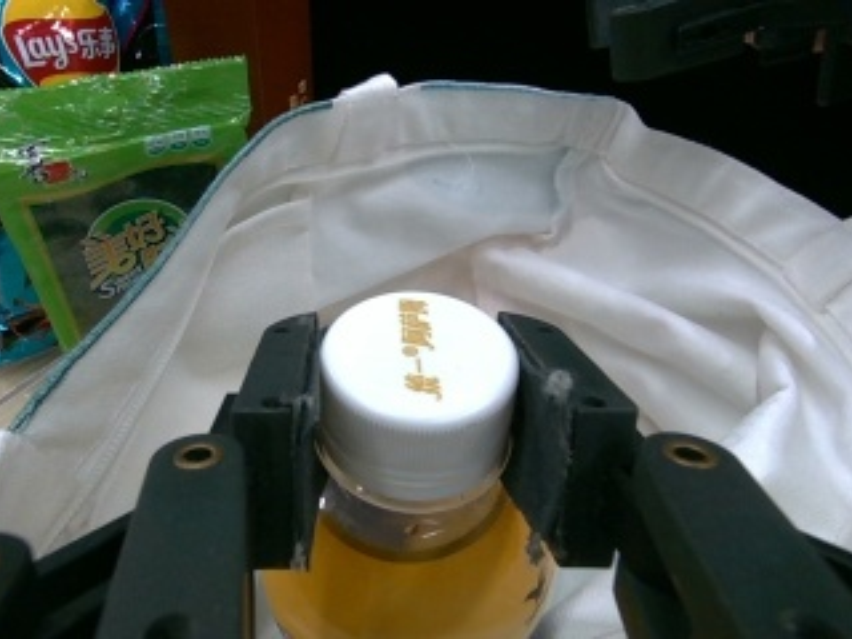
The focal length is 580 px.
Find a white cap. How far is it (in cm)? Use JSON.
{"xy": [419, 360], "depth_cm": 8.6}
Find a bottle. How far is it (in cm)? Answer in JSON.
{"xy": [429, 565], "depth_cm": 8.9}
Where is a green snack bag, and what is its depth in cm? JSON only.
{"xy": [97, 153], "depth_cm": 23.1}
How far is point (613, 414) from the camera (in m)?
0.072
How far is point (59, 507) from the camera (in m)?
0.128
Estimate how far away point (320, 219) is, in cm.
23.7
